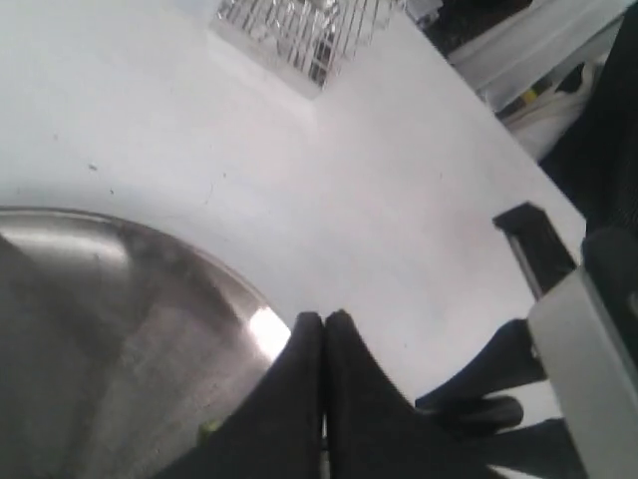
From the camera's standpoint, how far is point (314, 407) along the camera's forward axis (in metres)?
0.077

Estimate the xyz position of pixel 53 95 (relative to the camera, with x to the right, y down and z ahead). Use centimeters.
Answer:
(-14.1, -6.5, 26.5)

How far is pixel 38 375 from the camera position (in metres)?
0.196

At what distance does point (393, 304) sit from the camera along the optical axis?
344mm

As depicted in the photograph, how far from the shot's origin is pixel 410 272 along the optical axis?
1.228ft

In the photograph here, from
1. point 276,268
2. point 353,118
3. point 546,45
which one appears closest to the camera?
point 276,268

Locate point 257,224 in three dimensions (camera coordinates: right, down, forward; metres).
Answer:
(-0.038, 0.004, 0.305)

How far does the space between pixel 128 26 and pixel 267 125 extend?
110 mm

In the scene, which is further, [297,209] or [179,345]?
[297,209]

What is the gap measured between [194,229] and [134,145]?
59 millimetres

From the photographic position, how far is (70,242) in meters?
0.230

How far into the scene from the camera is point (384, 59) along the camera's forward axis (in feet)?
1.763

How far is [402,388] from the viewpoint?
31.1 centimetres

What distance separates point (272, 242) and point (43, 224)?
12.5 centimetres

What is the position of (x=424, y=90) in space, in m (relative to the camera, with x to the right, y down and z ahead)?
(0.120, -0.144, 0.558)

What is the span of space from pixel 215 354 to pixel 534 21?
2.095 m

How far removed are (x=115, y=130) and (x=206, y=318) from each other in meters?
0.119

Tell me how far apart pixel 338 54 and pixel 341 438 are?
44.4 cm

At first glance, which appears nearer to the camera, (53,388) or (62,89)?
(53,388)

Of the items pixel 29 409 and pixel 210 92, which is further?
pixel 210 92

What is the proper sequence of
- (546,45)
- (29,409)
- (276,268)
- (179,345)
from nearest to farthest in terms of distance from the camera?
(29,409) → (179,345) → (276,268) → (546,45)

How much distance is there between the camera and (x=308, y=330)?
103mm

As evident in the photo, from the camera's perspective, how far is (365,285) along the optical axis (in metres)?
0.336
